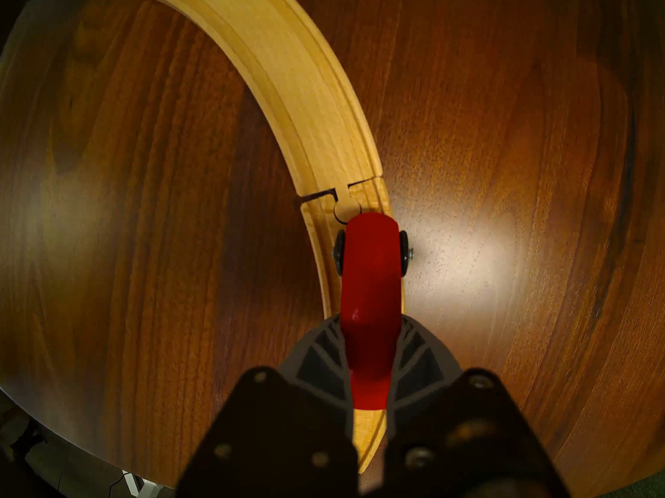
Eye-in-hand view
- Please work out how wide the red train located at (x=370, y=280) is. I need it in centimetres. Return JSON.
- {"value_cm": 2}
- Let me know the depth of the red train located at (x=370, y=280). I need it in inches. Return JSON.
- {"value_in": 4}
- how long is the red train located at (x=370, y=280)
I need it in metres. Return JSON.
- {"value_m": 0.08}
